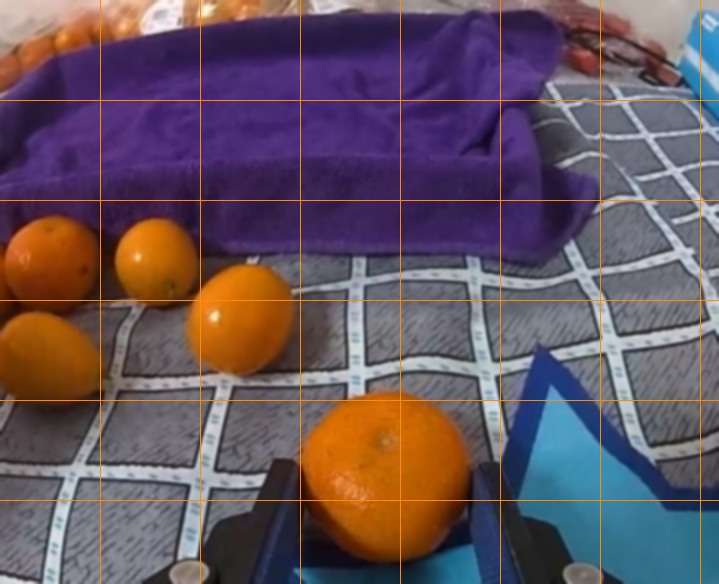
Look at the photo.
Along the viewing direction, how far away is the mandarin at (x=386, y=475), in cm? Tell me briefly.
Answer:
The camera is 9.9 centimeters from the mandarin at (x=386, y=475).
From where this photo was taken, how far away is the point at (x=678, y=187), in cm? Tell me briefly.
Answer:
Somewhere near 22.0 centimeters.
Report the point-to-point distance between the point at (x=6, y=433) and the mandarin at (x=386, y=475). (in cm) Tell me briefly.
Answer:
13.5 centimeters
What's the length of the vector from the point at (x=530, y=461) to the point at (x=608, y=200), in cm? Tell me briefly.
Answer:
~12.8 centimeters
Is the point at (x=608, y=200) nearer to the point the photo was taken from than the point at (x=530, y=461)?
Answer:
No
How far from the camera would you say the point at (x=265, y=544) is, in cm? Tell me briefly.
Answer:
8.2 centimeters from the camera.
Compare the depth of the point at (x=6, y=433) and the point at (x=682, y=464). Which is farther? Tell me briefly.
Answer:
The point at (x=6, y=433) is the farther one.
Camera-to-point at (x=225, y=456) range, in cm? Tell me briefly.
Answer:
About 13.8 centimeters from the camera.
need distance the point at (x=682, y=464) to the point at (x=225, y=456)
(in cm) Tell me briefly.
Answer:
Straight line: 13.2 centimeters.
